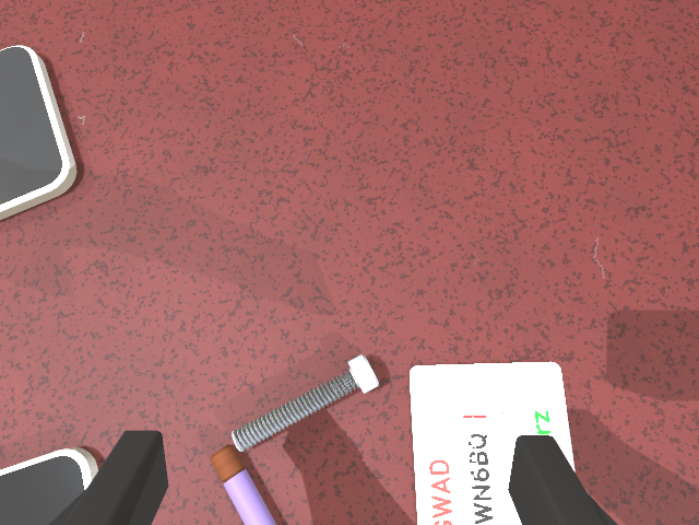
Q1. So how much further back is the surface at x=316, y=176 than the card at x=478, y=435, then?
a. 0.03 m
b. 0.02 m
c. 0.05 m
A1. a. 0.03 m

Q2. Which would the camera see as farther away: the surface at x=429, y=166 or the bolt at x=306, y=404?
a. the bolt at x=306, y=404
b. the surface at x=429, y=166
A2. b. the surface at x=429, y=166

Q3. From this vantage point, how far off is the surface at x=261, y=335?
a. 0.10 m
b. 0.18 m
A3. b. 0.18 m

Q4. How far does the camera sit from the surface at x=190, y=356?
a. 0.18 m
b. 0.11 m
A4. a. 0.18 m

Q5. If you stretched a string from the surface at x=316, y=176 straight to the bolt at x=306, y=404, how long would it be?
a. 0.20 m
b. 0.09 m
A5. b. 0.09 m

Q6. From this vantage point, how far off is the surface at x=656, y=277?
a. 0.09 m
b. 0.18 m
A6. b. 0.18 m

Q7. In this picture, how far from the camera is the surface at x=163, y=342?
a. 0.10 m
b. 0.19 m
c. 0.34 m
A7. b. 0.19 m

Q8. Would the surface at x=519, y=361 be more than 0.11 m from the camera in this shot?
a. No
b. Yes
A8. b. Yes

